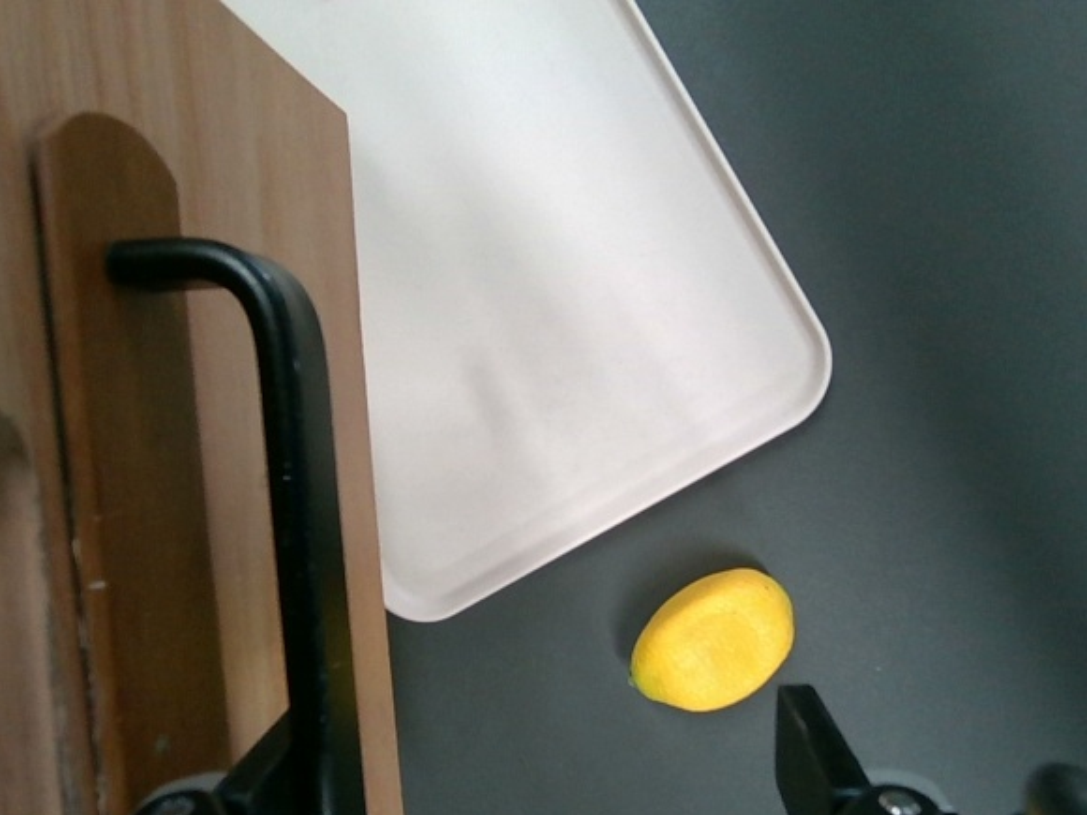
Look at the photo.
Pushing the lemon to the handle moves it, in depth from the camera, closer
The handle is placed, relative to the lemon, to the left in this shot.
